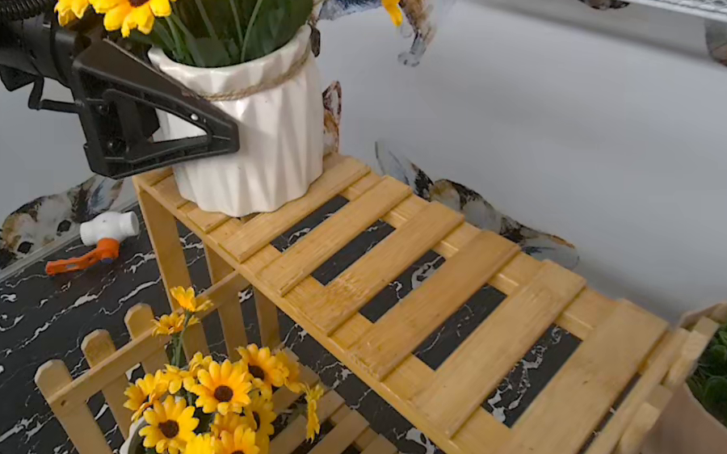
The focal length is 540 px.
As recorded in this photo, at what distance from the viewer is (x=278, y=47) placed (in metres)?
0.25

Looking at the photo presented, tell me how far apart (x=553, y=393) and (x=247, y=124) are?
0.17 m

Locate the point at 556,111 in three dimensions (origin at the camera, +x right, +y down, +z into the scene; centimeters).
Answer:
(18.4, -10.8, 58.6)

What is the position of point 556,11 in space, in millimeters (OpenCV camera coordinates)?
(171, -186, 541)

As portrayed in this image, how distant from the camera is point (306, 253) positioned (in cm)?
26.8

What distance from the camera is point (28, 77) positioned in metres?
0.29

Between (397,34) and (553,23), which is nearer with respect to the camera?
(553,23)

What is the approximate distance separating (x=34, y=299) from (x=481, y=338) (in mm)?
587

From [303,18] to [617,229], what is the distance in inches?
17.82

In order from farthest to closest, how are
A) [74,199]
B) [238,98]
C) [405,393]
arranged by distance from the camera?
[74,199] → [238,98] → [405,393]

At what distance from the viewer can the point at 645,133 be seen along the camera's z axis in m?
0.54

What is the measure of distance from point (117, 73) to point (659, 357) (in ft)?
0.81

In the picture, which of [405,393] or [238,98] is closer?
[405,393]

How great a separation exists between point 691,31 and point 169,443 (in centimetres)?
48.8

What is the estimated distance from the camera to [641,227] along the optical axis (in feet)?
1.92

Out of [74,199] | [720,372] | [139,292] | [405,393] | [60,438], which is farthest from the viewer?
[74,199]

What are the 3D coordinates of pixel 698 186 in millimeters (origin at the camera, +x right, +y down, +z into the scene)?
(282, -34, 534)

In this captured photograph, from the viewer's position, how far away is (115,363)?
0.38 m

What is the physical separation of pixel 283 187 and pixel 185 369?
0.444 ft

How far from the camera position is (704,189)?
532 millimetres

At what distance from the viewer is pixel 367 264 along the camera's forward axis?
26.4cm

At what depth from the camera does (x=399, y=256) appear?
0.27 m

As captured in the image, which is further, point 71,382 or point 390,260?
point 71,382
